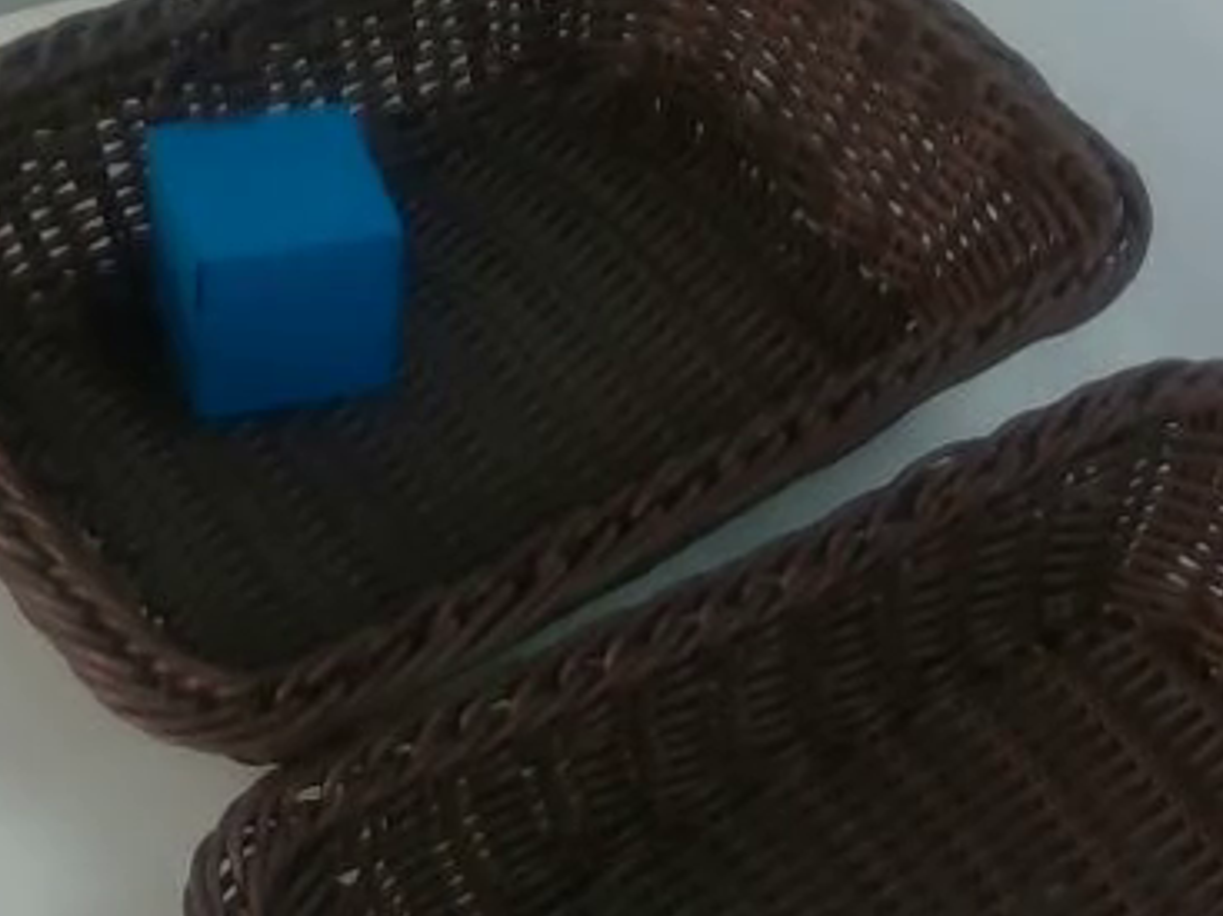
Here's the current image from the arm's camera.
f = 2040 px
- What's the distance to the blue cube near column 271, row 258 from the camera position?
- 46.1 cm
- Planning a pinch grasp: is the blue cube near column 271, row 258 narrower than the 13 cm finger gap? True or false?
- true
